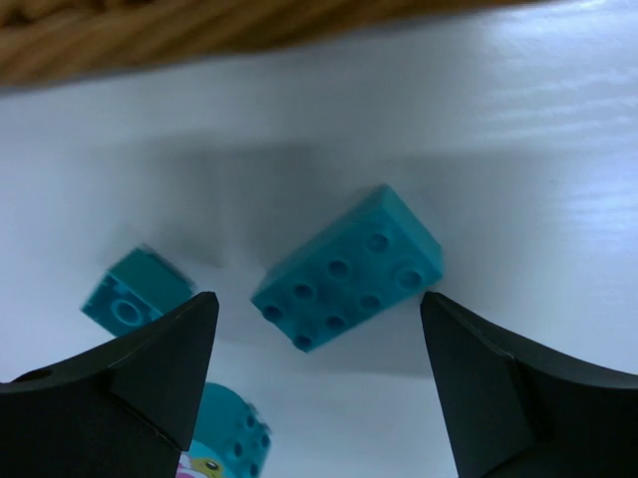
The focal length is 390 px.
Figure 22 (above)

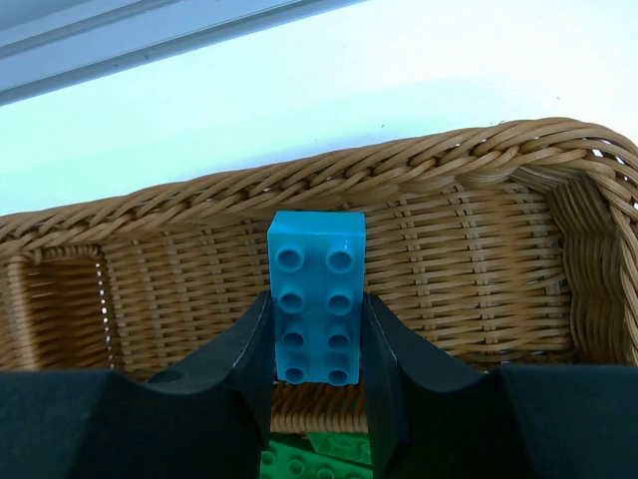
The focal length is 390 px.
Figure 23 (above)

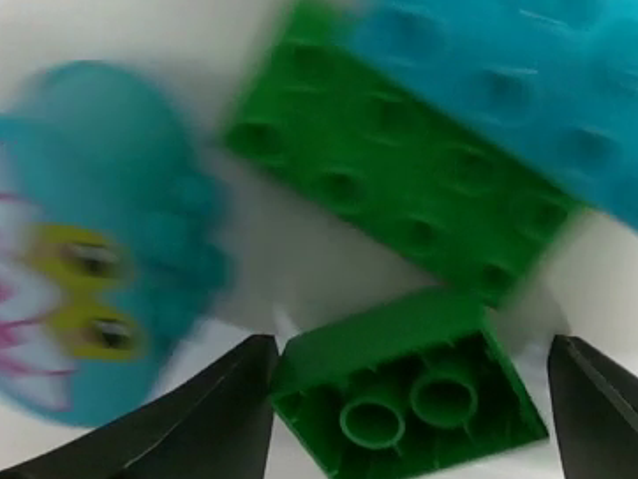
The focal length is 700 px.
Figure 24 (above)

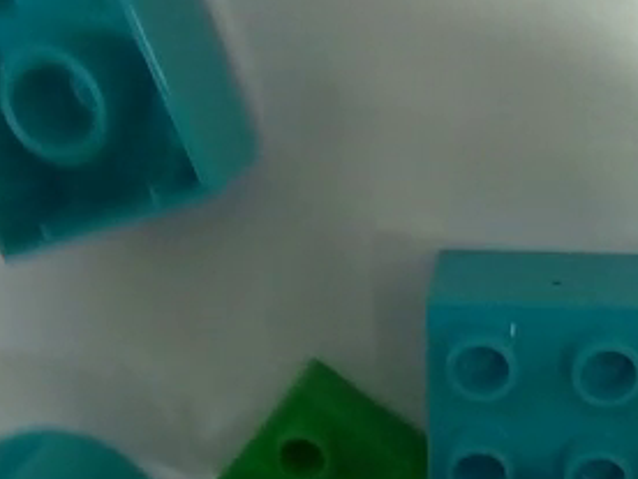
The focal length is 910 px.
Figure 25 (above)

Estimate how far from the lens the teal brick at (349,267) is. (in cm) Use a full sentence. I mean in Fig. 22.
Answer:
The estimated depth of the teal brick at (349,267) from the camera is 12.9 cm.
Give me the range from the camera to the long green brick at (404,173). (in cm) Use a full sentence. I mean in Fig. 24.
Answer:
Relative to the camera, the long green brick at (404,173) sits at a depth of 12.0 cm.
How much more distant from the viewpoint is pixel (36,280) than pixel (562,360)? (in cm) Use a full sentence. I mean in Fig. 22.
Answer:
The camera's distance to pixel (36,280) is greater than its distance to pixel (562,360) by 11.1 cm.
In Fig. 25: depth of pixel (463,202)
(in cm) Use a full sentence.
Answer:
The depth of pixel (463,202) is 13.0 cm.
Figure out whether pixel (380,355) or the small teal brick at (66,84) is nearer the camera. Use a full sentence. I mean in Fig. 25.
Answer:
In the comparison between the small teal brick at (66,84) and pixel (380,355), the closer to the camera is the small teal brick at (66,84).
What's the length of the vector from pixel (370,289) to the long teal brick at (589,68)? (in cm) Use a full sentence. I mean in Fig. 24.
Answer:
The distance separating pixel (370,289) and the long teal brick at (589,68) is roughly 6.8 cm.
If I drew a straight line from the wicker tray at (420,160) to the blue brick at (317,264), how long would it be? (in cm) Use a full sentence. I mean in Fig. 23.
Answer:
In the real scene, the wicker tray at (420,160) and the blue brick at (317,264) are separated by 5.5 cm, point to point.
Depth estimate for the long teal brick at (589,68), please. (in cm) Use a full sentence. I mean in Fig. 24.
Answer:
In camera coordinates, the long teal brick at (589,68) has a depth of 9.7 cm.
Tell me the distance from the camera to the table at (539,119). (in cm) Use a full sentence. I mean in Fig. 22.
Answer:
From the lens, the table at (539,119) is about 11.2 cm away.
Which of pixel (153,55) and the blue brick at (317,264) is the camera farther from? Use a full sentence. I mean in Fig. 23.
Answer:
For pixel (153,55) versus the blue brick at (317,264), the deeper object is pixel (153,55).
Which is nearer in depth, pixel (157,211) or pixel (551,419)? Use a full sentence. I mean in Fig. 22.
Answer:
Between pixel (157,211) and pixel (551,419), the one closer to the camera is pixel (551,419).
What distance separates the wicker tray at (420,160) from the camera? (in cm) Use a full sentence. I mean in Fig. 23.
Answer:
The depth of the wicker tray at (420,160) is 14.4 cm.
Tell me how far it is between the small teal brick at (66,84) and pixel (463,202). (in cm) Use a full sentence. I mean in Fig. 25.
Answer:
distance from the small teal brick at (66,84) to pixel (463,202) is roughly 5.4 cm
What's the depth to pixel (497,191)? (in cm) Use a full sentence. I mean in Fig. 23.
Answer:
The photo places pixel (497,191) at a depth of 18.6 cm.
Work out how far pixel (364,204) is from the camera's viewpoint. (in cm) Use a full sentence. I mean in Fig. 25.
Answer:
Relative to the camera, pixel (364,204) sits at a depth of 13.3 cm.
